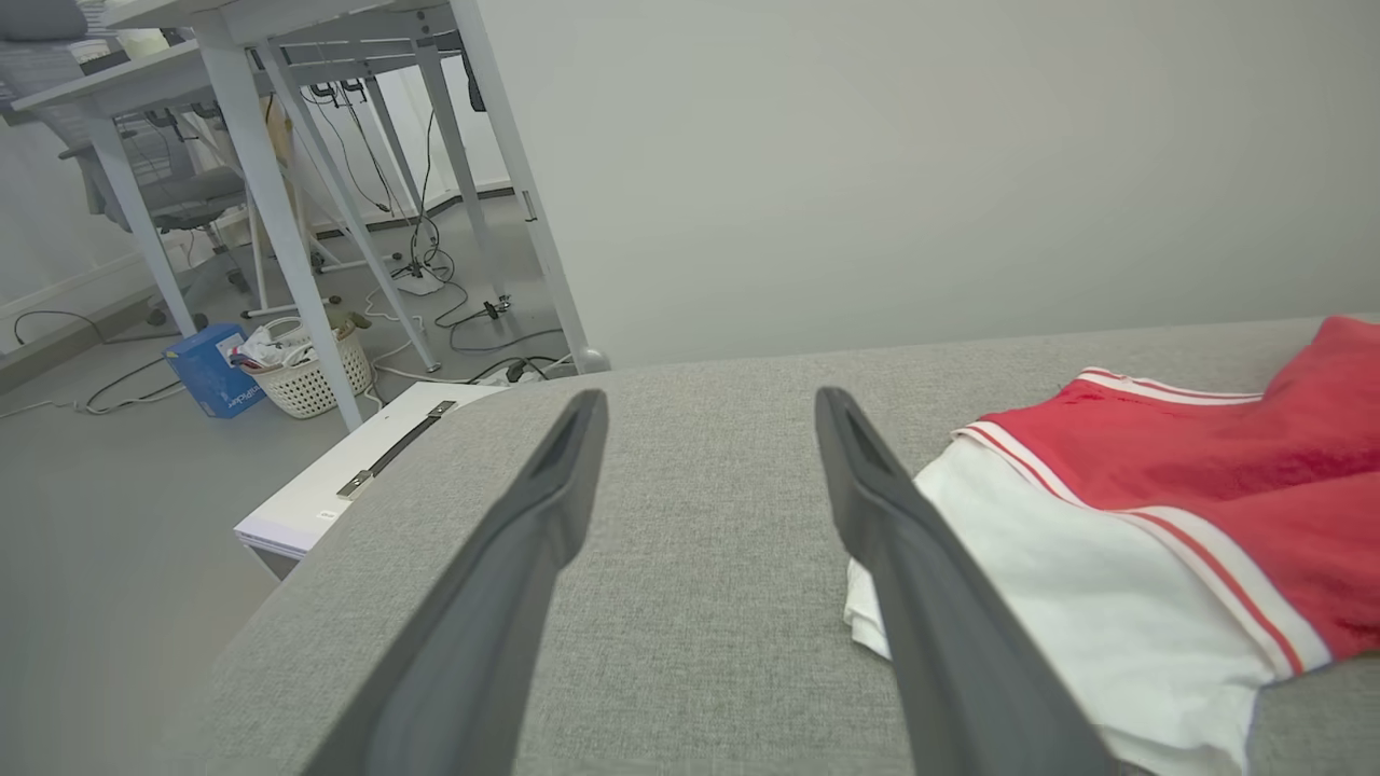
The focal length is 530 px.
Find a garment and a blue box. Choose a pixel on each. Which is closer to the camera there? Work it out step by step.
Garment: pixel (1157, 508), depth ≈ 18.6 cm
Blue box: pixel (222, 389), depth ≈ 124.4 cm
Depths: 18.6 < 124.4
Closer: garment
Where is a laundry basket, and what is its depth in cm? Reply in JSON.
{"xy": [294, 386], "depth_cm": 116.0}
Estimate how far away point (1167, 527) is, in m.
0.18
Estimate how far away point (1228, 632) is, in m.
0.17
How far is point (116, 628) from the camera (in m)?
0.77
